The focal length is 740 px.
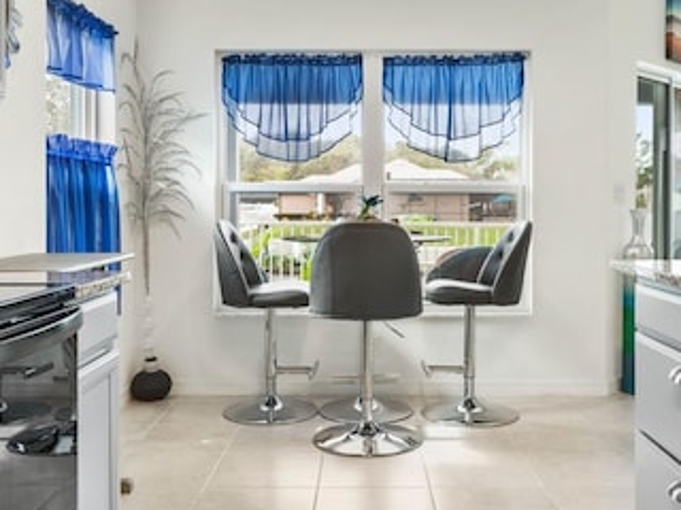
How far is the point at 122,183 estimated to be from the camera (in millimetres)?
4048

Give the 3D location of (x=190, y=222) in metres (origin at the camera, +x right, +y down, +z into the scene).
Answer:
(-0.88, -0.20, 4.42)

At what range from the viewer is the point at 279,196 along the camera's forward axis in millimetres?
4528

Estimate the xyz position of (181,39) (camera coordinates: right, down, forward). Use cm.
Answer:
(-93, -128, 435)

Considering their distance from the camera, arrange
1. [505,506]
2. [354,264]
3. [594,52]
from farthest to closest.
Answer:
[594,52] > [354,264] > [505,506]

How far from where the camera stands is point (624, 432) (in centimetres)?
367

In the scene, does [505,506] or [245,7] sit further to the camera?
[245,7]

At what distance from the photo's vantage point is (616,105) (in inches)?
170

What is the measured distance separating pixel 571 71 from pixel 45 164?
2950 millimetres

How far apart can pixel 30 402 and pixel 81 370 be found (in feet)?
1.31

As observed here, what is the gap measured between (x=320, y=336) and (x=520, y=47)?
210 centimetres

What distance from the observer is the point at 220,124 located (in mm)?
4449

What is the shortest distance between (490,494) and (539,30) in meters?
2.73

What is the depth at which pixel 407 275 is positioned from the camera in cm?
330

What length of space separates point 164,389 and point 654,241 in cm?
323

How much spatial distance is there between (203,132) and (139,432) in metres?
1.73

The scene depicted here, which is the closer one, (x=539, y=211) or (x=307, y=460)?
(x=307, y=460)

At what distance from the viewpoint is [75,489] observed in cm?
174

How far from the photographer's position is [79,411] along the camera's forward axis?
1.88m

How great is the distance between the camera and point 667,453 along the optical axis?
2017 millimetres

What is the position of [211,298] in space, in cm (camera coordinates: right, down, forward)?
(-76, 25, 445)

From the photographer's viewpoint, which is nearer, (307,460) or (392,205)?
(307,460)

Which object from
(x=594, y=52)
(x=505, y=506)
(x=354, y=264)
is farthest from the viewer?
(x=594, y=52)
